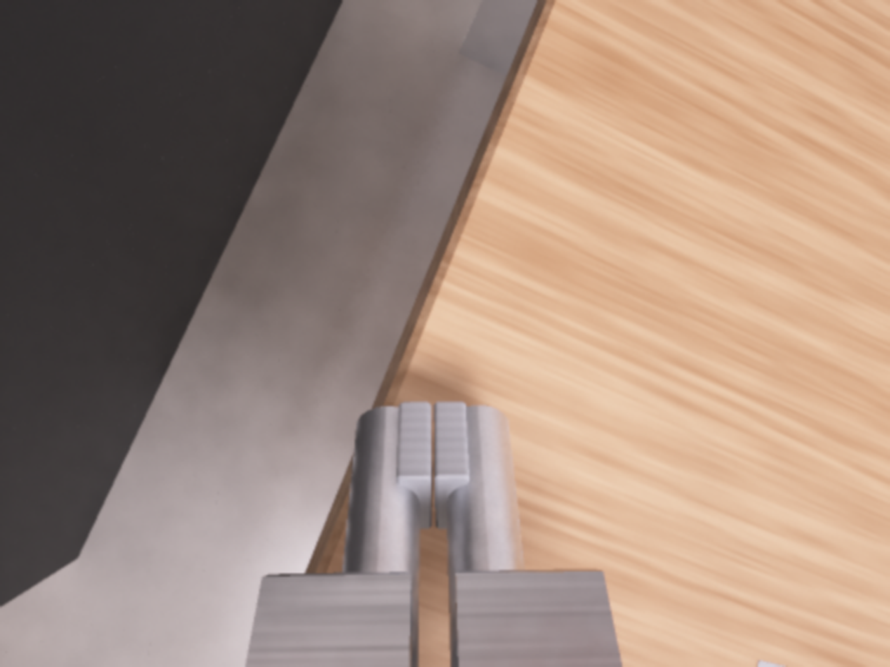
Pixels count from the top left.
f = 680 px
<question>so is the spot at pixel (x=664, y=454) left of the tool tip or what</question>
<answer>No</answer>
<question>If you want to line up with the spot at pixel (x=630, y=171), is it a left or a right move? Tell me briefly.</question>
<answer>Right, as far as I can tell.</answer>
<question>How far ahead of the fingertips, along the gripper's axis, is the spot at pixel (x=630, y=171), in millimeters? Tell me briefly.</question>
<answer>The spot at pixel (x=630, y=171): 65 mm.</answer>
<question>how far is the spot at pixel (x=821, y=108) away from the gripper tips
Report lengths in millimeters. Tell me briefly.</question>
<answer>roughly 147 mm</answer>
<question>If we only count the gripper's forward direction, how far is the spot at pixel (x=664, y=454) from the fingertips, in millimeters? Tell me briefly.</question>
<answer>The spot at pixel (x=664, y=454) is 9 mm ahead.</answer>
